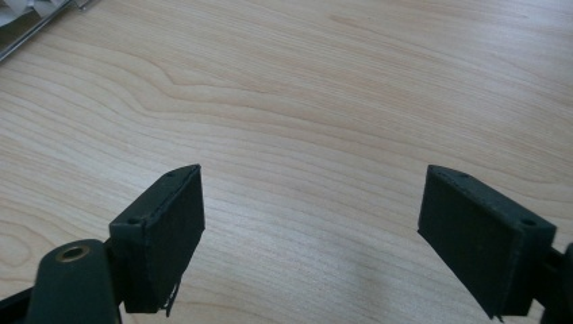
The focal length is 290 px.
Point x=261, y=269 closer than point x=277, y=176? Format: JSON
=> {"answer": true}
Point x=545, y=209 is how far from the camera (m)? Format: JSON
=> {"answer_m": 0.146}
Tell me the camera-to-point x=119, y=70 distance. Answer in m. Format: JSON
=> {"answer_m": 0.195}
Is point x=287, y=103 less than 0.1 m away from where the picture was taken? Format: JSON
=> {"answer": false}
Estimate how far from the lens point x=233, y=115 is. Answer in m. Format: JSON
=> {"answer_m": 0.175}
